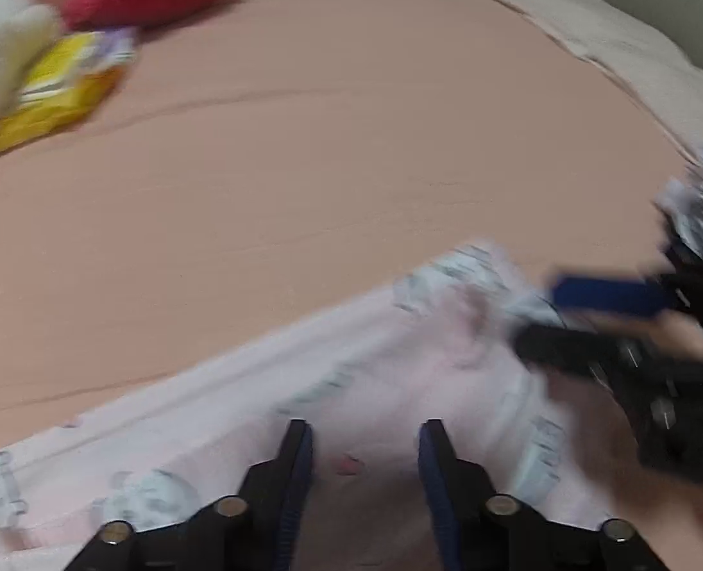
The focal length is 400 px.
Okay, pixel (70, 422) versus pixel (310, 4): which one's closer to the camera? pixel (70, 422)
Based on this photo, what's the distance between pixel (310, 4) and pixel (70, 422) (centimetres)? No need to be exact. about 46cm
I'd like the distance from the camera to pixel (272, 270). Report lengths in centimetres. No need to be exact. about 17cm
